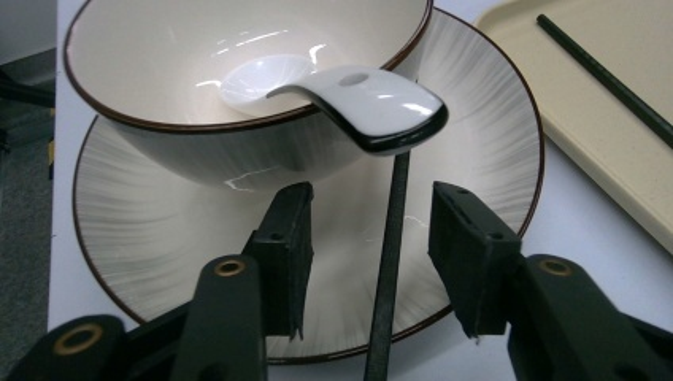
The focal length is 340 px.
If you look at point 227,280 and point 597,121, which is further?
point 597,121

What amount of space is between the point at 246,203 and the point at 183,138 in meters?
0.068

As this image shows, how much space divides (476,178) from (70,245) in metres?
0.178

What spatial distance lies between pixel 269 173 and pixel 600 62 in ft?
0.608

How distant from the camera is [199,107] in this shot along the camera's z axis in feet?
0.455

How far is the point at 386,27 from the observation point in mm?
130

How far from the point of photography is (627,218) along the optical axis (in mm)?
135

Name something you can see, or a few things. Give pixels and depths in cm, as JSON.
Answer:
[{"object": "plate", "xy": [491, 159], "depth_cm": 13.6}]

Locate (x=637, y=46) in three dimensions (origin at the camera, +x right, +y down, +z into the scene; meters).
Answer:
(0.159, -0.075, 0.179)

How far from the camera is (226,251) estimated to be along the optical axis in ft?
0.443

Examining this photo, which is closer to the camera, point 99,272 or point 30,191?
point 99,272

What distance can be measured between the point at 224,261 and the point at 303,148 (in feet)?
0.118

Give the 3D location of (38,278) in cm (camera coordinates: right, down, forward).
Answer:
(-74.8, 22.5, 86.1)

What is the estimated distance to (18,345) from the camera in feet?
2.532

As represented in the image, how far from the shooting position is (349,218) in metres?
0.139

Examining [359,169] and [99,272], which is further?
[359,169]

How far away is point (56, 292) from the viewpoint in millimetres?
141

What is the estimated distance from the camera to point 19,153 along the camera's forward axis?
3.615 feet
